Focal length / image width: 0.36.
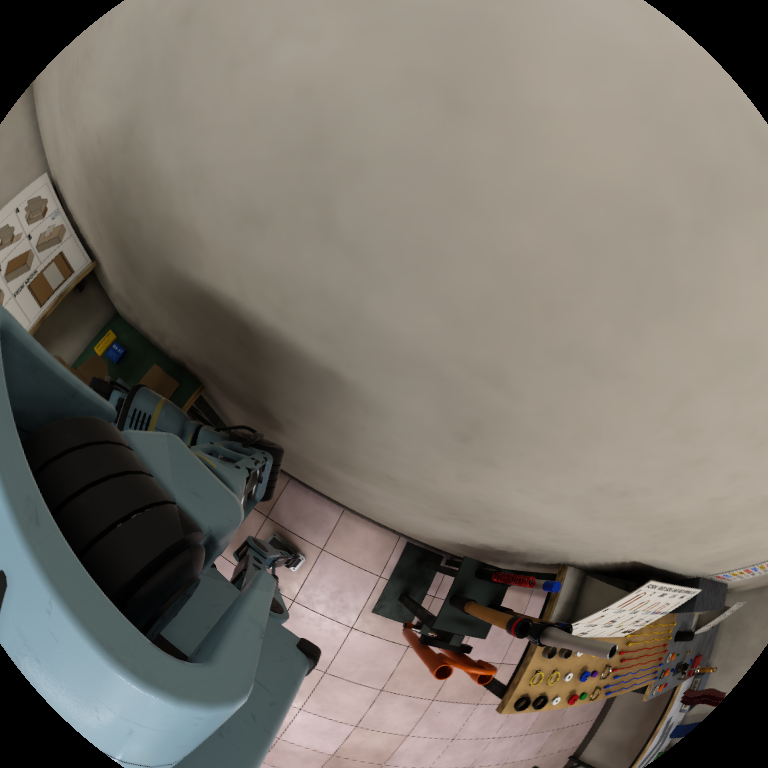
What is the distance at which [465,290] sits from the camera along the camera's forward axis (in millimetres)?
127

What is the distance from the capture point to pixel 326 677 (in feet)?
2.549

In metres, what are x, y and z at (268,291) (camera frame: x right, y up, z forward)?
(-0.090, 0.072, 0.197)

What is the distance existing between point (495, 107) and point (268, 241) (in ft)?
0.491

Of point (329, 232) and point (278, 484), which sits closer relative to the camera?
point (329, 232)

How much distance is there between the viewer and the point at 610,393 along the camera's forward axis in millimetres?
125

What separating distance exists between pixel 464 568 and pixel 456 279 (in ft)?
2.634

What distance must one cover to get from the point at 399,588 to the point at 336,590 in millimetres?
297

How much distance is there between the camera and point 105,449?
7.9cm

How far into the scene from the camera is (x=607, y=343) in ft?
0.347

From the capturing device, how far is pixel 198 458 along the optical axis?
16.5 cm

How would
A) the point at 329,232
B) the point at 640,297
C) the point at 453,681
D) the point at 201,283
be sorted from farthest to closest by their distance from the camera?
the point at 453,681 > the point at 201,283 > the point at 329,232 > the point at 640,297

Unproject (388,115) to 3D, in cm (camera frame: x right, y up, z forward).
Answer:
(0.2, 10.4, 7.3)

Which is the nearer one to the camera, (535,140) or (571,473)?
(535,140)

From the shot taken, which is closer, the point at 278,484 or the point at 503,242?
the point at 503,242

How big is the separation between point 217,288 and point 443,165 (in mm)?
233

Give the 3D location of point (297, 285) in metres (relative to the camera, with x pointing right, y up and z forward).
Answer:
(-0.059, 0.068, 0.178)

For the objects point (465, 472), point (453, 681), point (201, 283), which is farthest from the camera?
point (453, 681)

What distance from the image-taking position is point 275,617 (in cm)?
33.8

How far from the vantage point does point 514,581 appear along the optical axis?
488 millimetres

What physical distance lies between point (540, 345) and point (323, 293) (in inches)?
5.31

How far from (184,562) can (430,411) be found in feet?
0.654

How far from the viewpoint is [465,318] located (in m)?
0.140
